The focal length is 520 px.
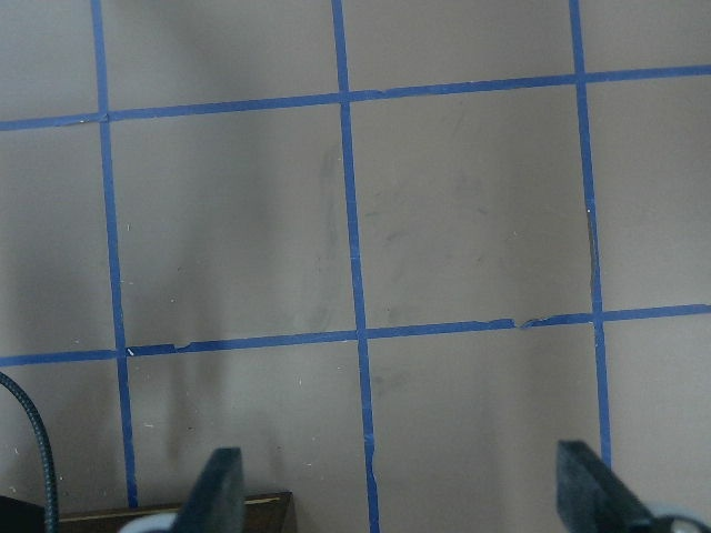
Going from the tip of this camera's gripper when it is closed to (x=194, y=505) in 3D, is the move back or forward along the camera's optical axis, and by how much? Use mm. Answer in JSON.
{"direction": "back", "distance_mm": 46}

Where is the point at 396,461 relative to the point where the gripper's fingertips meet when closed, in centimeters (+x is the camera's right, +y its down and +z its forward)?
(2.7, 13.7, 36.1)

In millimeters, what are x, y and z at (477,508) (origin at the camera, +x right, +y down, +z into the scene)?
(122, 243, 522)

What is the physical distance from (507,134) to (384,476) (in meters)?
0.37

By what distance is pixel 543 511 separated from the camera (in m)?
0.52

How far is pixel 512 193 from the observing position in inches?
20.34

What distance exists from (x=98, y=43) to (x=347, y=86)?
253mm

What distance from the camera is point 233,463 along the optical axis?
5.36 inches

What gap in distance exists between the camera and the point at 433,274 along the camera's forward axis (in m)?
0.52

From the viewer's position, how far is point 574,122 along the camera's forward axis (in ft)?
1.69

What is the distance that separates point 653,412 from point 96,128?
0.63 m

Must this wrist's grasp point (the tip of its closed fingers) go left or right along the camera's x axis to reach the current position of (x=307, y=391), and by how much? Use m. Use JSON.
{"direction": "left", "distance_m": 0.063}

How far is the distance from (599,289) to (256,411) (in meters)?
0.37

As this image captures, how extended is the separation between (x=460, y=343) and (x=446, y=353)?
1.8 cm

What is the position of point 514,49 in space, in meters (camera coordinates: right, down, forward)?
(0.157, -0.219, 0.514)

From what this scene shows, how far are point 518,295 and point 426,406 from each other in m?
0.14

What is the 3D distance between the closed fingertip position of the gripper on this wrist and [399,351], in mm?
361

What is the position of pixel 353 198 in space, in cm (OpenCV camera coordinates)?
(-0.3, -7.1, 51.7)

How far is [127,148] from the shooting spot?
51.6 cm

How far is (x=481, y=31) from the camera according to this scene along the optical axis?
0.51 meters

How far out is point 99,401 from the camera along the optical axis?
1.708ft

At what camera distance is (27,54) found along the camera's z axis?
514mm
